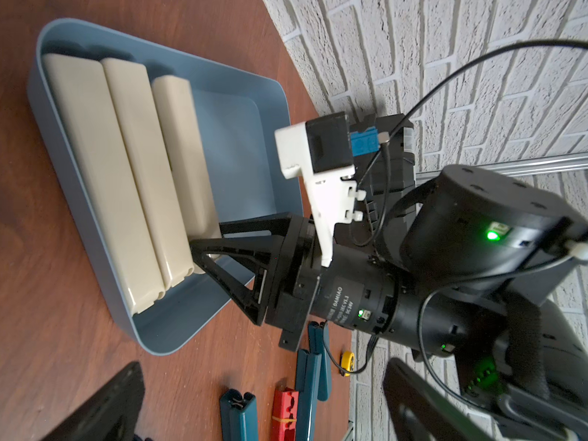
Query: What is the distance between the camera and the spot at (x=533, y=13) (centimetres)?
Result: 43.6 centimetres
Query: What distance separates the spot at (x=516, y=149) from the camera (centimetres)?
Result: 75.1 centimetres
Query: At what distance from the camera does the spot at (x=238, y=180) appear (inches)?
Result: 11.7 inches
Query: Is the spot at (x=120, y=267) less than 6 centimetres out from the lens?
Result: No
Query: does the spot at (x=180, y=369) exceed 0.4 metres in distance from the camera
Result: No
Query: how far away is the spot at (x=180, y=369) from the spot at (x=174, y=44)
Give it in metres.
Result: 0.281 metres
